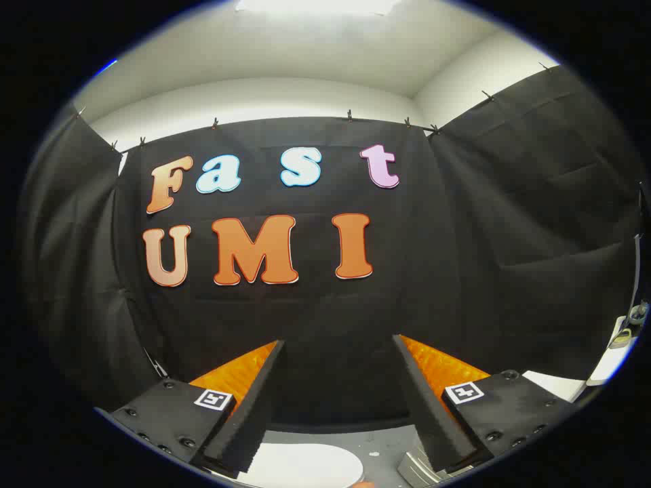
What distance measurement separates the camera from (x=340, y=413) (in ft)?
2.657

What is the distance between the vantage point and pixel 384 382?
2.752 ft

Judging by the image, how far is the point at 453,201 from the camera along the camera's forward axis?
3.301 feet

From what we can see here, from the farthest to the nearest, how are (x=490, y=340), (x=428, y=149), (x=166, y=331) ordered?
(x=428, y=149)
(x=166, y=331)
(x=490, y=340)

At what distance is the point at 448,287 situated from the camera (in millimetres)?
934

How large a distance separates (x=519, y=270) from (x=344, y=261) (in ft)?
2.565

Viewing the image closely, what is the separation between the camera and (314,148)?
101.4cm

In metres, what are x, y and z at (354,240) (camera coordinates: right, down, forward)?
(0.123, -0.015, 0.947)

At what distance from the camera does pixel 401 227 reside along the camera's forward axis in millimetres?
990

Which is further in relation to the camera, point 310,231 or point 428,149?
point 428,149

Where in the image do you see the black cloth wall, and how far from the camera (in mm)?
[507, 237], 728 mm

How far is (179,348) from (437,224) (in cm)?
152.7

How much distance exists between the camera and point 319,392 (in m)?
0.823

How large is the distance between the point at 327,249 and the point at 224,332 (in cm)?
62.9

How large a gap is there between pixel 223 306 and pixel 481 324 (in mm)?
1184

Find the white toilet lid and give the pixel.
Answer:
(304, 464)

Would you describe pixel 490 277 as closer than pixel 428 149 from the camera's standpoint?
Yes

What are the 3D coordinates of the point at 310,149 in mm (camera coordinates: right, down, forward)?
(-77, -538, 1008)

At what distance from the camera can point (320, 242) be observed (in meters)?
0.926
